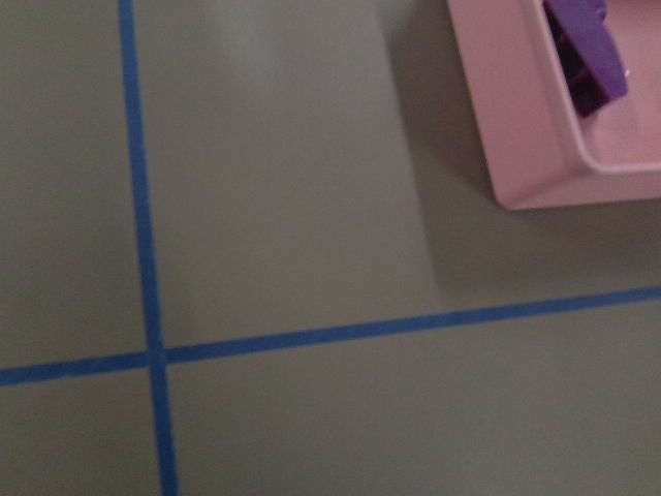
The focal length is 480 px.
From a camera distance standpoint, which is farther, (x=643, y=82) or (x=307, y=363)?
(x=643, y=82)

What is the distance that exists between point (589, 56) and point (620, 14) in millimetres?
96

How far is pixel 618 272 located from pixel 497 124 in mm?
145

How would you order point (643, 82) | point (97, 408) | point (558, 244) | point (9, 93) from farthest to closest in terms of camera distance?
point (643, 82)
point (558, 244)
point (9, 93)
point (97, 408)

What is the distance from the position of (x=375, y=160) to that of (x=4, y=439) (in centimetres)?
28.2

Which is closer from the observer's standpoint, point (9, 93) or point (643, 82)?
point (9, 93)

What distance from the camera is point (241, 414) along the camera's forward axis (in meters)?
0.289

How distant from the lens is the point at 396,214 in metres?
0.335

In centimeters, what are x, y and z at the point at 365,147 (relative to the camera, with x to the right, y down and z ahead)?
(2.4, -7.4, 34.2)

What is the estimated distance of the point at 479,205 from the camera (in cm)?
34.9

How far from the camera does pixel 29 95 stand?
307 mm

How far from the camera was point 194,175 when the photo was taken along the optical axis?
31.5cm

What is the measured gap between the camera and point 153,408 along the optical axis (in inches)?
11.07

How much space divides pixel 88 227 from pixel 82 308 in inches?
1.95

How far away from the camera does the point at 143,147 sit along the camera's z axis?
12.32 inches

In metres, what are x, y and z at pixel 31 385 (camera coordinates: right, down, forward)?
(-0.170, 0.077, 0.272)

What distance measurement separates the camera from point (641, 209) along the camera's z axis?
14.75 inches

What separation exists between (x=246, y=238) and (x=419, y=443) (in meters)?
0.172

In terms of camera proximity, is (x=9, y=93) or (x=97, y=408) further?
(x=9, y=93)

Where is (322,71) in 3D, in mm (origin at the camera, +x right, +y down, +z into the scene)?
(-6, -130, 349)

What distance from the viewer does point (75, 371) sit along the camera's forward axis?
278 millimetres

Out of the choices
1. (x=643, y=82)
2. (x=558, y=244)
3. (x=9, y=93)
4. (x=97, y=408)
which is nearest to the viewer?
(x=97, y=408)

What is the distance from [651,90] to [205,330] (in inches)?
16.04
